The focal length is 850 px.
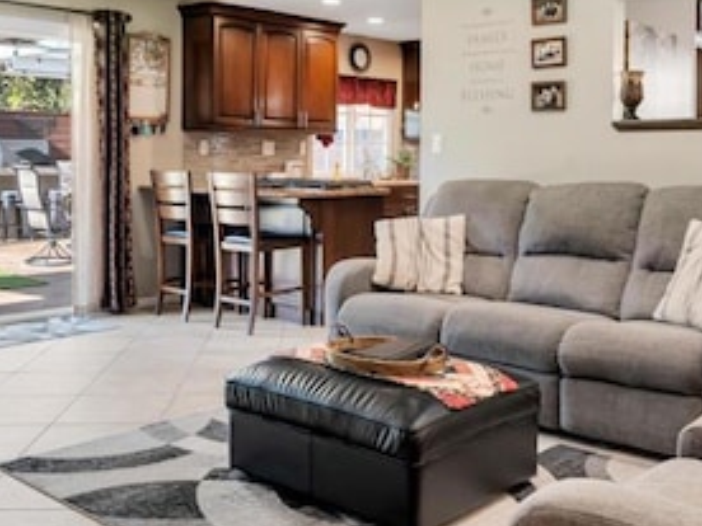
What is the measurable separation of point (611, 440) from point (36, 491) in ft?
7.14

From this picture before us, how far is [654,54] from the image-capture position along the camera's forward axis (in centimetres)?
601

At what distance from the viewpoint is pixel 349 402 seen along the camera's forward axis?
2.80m

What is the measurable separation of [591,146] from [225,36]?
3388 mm

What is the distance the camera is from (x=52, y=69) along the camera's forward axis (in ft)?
28.7

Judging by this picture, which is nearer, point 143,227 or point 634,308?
point 634,308

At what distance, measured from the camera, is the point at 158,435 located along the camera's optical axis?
147 inches

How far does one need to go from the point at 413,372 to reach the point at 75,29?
444 cm

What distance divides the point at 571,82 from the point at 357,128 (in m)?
4.68

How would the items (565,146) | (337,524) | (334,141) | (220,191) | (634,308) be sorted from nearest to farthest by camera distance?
1. (337,524)
2. (634,308)
3. (565,146)
4. (220,191)
5. (334,141)

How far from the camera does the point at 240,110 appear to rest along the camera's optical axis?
6.89m

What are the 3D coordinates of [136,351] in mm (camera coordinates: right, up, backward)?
(-1278, -511, -5286)

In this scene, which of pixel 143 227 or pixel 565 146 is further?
pixel 143 227

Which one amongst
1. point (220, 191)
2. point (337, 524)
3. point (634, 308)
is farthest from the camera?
point (220, 191)

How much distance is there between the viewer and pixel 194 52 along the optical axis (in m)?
6.77

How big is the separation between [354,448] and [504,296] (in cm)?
178

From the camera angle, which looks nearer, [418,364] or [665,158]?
[418,364]

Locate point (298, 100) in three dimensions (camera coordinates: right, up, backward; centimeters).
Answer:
(-45, 143, -736)

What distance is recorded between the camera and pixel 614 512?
4.51 feet

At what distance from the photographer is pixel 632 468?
3.31 meters

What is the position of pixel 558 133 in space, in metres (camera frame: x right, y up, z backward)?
(1.16, 0.73, -4.63)

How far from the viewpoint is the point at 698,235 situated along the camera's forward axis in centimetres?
367

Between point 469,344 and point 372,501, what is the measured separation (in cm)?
120
